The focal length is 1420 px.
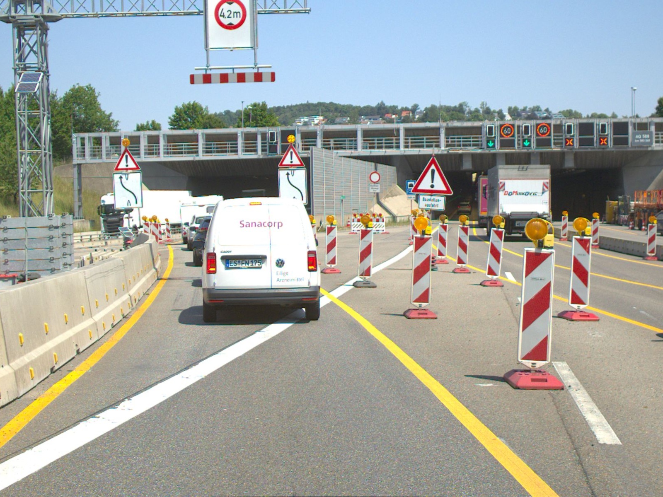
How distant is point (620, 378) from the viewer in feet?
45.5

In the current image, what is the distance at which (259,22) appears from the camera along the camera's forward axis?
3328 cm

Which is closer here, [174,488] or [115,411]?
[174,488]

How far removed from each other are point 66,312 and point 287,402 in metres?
3.98

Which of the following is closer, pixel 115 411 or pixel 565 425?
pixel 565 425

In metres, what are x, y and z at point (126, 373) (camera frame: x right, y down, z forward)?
(-2.05, 1.24, 14.18)

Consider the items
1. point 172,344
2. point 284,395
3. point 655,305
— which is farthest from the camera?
point 655,305

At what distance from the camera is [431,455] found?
367 inches

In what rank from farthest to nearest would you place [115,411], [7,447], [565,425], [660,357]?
[660,357]
[115,411]
[565,425]
[7,447]

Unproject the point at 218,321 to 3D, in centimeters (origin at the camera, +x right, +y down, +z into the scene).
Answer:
(-164, 106, 2068)

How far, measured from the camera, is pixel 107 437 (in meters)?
9.96

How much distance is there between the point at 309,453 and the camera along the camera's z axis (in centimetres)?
936

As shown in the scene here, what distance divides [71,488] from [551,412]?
15.4ft

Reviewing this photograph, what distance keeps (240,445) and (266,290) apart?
34.4ft

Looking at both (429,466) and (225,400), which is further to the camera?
(225,400)

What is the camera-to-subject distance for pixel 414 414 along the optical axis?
11.2 m

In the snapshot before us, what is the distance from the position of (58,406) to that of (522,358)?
5.99 m

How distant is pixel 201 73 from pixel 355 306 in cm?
1068

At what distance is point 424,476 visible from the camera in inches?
332

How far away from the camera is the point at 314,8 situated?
33440 millimetres

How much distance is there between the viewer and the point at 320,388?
42.8ft

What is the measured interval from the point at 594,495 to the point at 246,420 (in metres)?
3.57

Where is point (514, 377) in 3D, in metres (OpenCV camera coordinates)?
(1.73, 1.21, 13.50)
